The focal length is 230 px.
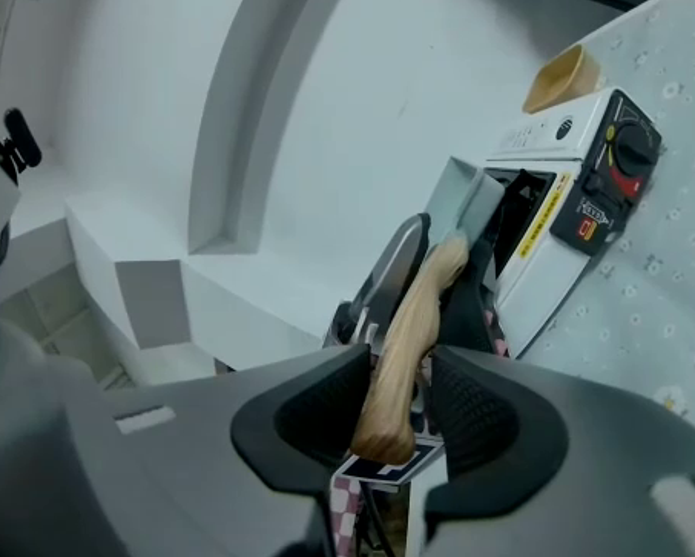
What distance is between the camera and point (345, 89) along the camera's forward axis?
46.2 cm

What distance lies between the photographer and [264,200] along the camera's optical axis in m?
0.683

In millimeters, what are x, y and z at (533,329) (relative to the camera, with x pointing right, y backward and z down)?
(170, -176, 56)

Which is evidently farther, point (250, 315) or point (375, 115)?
point (250, 315)

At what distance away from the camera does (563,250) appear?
0.441ft

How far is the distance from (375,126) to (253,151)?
1.212ft

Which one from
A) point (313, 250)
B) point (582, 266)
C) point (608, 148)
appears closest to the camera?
point (608, 148)

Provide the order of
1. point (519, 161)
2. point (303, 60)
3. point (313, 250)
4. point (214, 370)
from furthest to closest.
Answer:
point (214, 370) → point (313, 250) → point (303, 60) → point (519, 161)

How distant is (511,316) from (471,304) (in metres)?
0.071

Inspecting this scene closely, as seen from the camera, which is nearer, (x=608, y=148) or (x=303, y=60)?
(x=608, y=148)

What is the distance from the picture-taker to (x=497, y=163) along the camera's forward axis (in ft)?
0.841

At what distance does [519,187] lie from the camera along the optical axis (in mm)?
159

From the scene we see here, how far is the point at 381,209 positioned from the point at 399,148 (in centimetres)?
16.9

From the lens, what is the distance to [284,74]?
0.481 metres

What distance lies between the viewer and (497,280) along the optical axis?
181mm

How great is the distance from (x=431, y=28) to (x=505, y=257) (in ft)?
1.921

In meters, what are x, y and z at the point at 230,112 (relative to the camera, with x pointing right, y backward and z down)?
(-0.341, -0.518, -0.427)

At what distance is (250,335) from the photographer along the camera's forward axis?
28.19 inches

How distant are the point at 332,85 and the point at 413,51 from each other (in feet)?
0.726

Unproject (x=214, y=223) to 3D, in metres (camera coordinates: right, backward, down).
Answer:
(-0.443, -0.721, -0.164)

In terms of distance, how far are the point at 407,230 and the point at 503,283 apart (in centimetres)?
11.2

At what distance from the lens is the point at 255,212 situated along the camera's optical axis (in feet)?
2.347

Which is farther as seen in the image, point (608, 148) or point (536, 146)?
point (536, 146)
